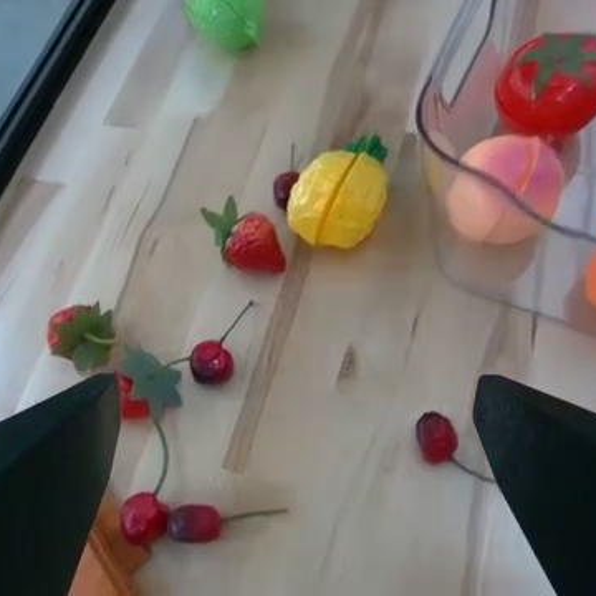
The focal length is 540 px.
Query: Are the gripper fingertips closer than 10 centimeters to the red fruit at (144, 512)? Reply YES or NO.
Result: NO
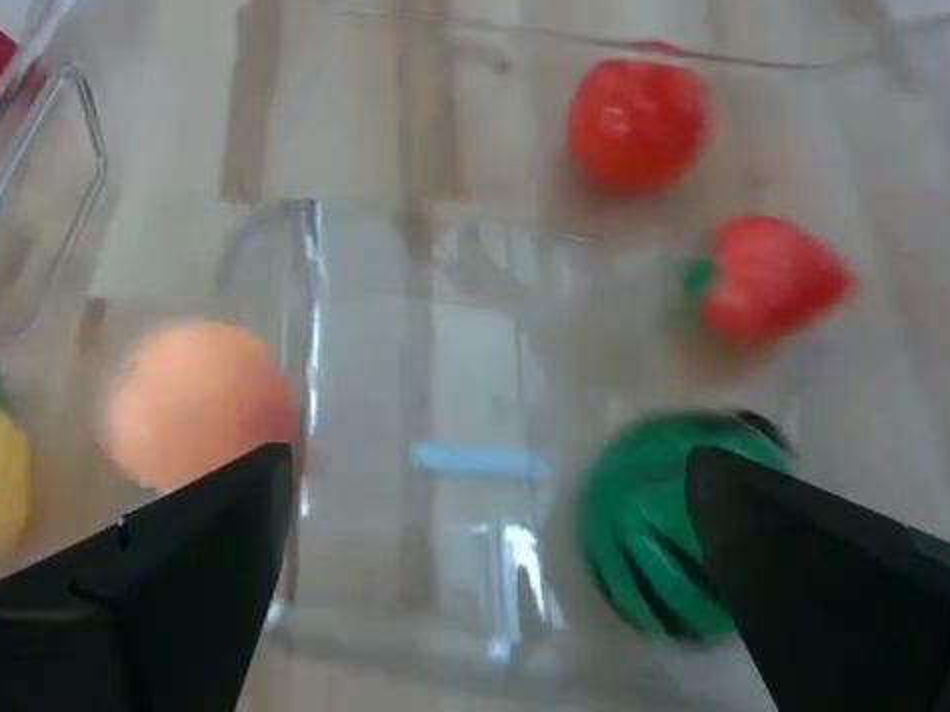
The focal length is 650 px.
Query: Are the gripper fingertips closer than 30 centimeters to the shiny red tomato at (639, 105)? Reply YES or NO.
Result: YES
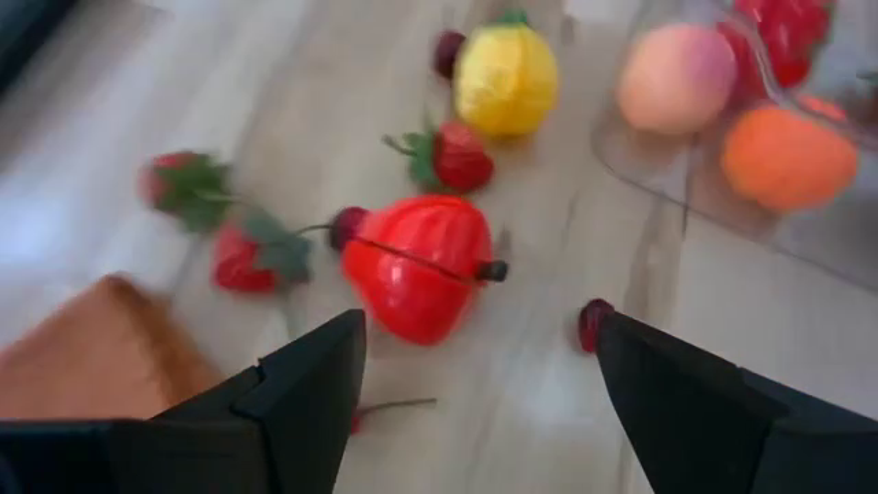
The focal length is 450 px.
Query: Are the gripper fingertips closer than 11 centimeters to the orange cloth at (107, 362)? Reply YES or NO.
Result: NO
